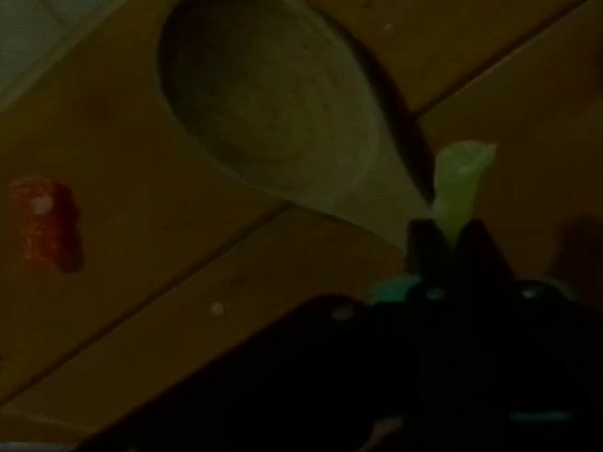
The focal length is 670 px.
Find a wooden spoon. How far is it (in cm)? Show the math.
Pixel: (268, 91)
Opposite edges: (245, 182), (353, 47)
Size in pixels = sqrt((353 - 245)**2 + (182 - 47)**2) = 173 px
True size ~ 5.3 cm
Distance from the camera = focal length * true size / size in pixels = 670 * 5.3 / 173 = 20.5 cm
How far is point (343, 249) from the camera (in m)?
0.220
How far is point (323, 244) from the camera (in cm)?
22.0
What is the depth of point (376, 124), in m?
0.194
